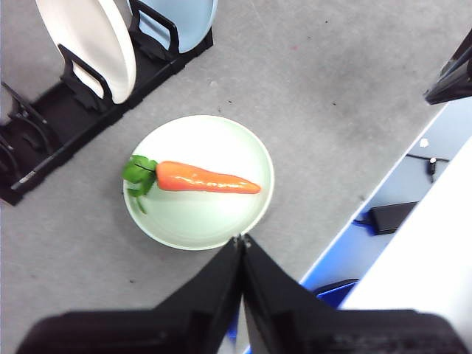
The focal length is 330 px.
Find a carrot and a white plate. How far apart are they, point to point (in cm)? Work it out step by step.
Carrot: at (175, 176), depth ≈ 44.5 cm
White plate: at (186, 220), depth ≈ 44.9 cm
Difference in the image plane ≈ 6.1 cm
Depth difference = 44.9 - 44.5 = 0.4 cm
Straight-line distance = √(difference in the image plane² + depth difference²) = √(6.1² + 0.4²) = 6.1 cm
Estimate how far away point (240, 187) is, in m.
0.452
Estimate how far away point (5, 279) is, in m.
0.419
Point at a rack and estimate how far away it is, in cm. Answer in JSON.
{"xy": [48, 128], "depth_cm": 48.8}
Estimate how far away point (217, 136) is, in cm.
49.2
